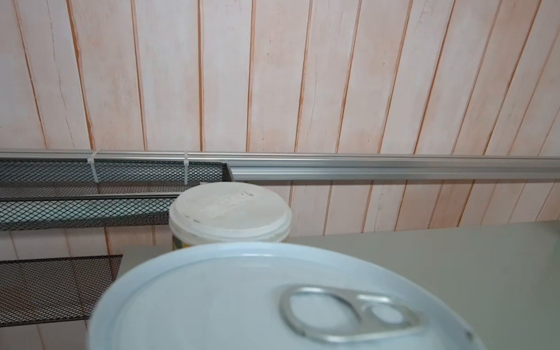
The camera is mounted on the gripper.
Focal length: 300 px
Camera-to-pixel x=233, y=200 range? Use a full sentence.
Relative to the camera, pixel x=233, y=200 sits at a depth of 16.4 centimetres.
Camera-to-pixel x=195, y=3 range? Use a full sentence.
Relative to the camera, pixel x=195, y=3 sits at a depth of 37.4 centimetres.
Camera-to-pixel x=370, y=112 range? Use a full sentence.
Relative to the camera, pixel x=370, y=112 sits at a depth of 48.1 centimetres.
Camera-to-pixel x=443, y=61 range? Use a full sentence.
Relative to the camera, pixel x=443, y=61 sits at a depth of 48.7 centimetres.
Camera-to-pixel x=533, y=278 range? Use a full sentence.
Relative to the camera, pixel x=533, y=278 sits at a depth of 26.5 centimetres.
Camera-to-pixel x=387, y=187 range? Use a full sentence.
Relative to the camera, pixel x=387, y=187 sits at a depth of 52.9 centimetres.
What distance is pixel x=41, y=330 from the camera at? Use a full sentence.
From the viewpoint of this photo, pixel x=41, y=330 is 42.3 centimetres away.
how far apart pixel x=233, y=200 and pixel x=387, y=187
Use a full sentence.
From pixel x=233, y=200 to pixel x=387, y=187 it is 42.0 centimetres.
